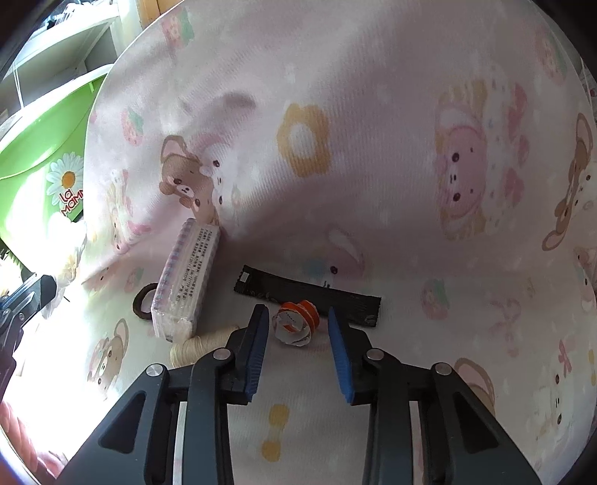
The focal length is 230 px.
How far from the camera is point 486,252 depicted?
108 mm

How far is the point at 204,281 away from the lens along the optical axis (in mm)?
124

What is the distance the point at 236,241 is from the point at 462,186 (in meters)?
0.142

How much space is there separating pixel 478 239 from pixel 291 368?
0.441ft

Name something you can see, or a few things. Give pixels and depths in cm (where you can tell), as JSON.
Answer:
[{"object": "pink checked tissue pack", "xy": [187, 280], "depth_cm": 11.7}, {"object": "black strip", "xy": [310, 295]}, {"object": "dark hair tie", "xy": [144, 300]}, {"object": "small crumpled orange-and-white wrapper", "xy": [297, 325], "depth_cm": 12.5}, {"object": "cream thread spool", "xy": [198, 345]}]

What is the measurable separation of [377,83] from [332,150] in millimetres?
37

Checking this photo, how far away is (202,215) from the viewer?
152 millimetres

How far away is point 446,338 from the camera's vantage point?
0.111 metres

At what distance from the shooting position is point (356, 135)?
3.37 inches

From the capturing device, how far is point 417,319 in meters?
0.124

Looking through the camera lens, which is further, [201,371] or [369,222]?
[369,222]

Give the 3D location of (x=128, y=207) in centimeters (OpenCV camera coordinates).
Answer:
(-13.6, -3.5, 14.4)

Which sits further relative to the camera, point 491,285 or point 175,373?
point 491,285

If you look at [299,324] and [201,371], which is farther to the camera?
[299,324]

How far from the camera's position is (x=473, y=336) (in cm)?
10.6

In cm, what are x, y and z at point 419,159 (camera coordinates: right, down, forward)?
(5.4, -4.1, 8.6)

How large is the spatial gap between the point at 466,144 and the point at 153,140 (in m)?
0.181

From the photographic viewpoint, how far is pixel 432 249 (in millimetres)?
121
